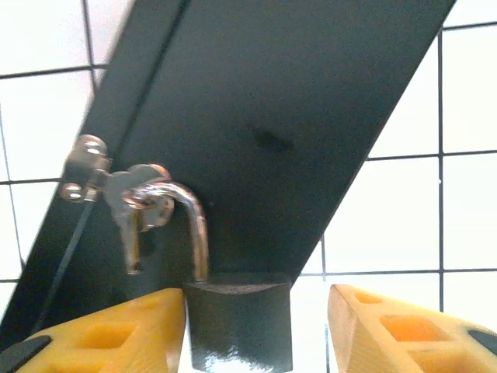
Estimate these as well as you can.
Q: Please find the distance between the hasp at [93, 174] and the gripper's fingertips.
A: 2.6 inches.
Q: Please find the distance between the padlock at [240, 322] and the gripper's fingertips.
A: 0.5 inches.
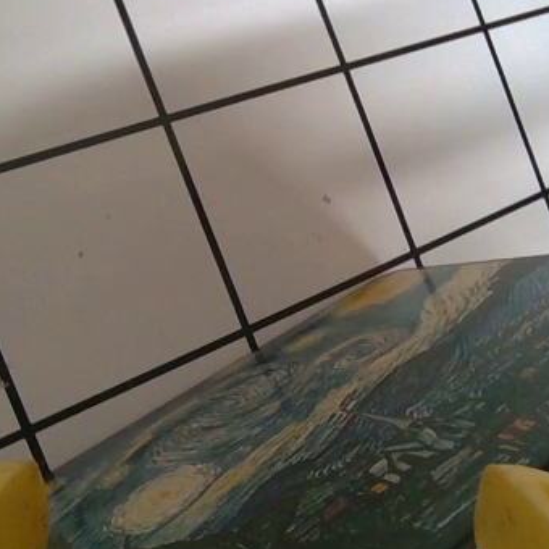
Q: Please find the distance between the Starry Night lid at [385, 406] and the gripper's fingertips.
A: 3.2 inches.
